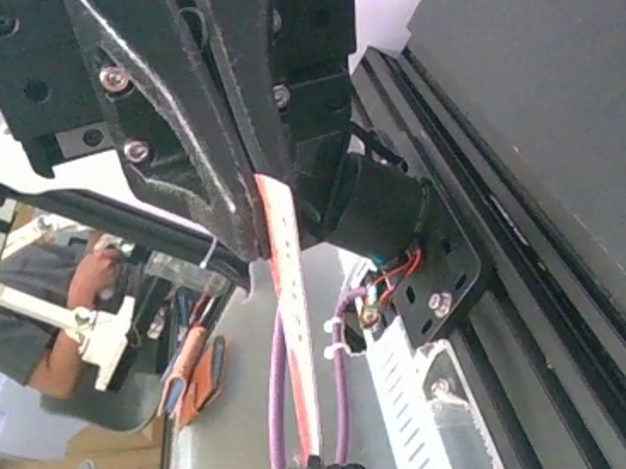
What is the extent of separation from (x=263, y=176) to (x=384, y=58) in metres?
0.599

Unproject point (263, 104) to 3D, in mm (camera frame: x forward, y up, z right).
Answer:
(132, 25, -10)

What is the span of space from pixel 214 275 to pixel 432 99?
39.7 cm

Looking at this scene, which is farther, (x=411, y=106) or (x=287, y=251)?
(x=411, y=106)

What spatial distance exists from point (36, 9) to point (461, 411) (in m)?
0.275

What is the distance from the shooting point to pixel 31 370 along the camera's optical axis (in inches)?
56.82

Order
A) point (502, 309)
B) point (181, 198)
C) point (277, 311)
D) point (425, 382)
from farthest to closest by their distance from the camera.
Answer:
point (277, 311) > point (425, 382) > point (502, 309) > point (181, 198)

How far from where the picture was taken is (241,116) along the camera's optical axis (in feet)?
0.432

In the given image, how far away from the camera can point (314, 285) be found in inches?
23.98

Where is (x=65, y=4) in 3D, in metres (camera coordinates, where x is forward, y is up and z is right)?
(0.155, 0.053, -0.057)

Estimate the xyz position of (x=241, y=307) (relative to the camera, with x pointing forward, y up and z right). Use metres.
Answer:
(0.787, -0.087, -0.085)

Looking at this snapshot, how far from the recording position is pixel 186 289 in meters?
1.002

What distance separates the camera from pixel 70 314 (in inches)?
54.65

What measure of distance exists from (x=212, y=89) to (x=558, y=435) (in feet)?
0.744

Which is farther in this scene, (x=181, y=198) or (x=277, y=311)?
(x=277, y=311)

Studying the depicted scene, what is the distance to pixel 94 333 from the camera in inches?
54.76

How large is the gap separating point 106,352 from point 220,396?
0.743m

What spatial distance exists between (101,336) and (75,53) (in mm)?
1304

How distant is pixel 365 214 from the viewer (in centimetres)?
42.0

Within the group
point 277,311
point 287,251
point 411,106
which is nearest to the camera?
point 287,251

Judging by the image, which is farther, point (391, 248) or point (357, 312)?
point (357, 312)

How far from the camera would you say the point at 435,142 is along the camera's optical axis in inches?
19.41

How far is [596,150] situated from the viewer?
335 millimetres
